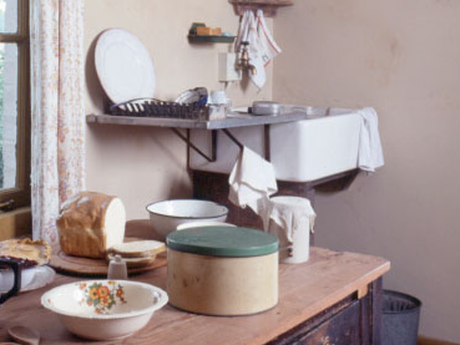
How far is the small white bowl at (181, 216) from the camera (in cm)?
233.2
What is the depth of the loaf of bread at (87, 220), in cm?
213.7
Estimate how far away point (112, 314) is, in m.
1.656
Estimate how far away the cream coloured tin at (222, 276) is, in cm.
172.2
